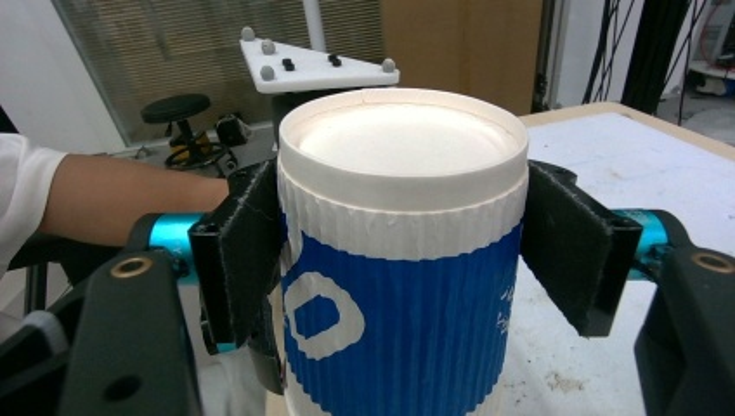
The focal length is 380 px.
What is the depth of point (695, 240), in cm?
32.4
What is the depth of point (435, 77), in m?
1.817
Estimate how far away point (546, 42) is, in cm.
182.3
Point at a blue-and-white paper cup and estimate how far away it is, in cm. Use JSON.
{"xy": [404, 167], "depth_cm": 7.8}
